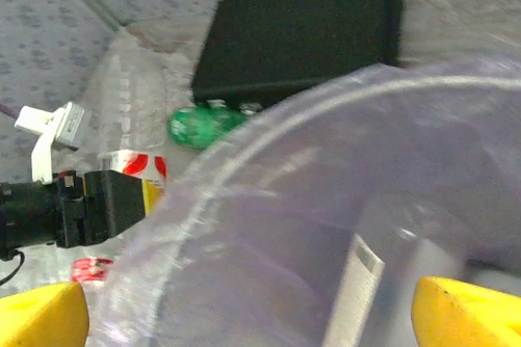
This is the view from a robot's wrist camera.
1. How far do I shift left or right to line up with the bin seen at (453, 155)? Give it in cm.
10.5 centimetres to the right
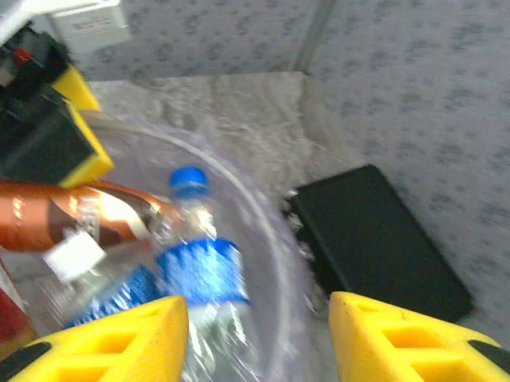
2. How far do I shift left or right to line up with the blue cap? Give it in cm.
5.1 centimetres to the left
